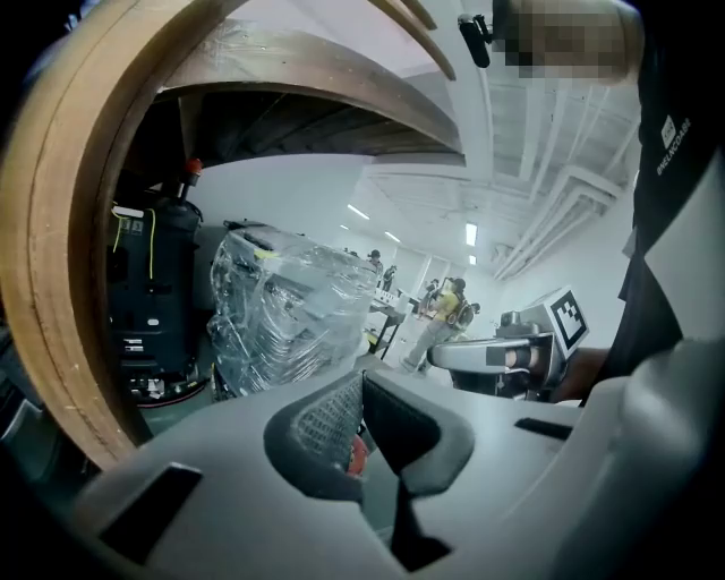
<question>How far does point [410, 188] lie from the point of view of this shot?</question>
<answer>117.3 in</answer>
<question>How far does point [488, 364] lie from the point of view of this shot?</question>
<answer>5.5 in</answer>
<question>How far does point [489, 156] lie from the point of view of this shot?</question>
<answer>45.4 in</answer>
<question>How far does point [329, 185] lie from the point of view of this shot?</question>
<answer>74.9 in</answer>
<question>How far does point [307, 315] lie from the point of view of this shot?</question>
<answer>22.3 in</answer>
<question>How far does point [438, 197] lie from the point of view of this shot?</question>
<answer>112.2 in</answer>
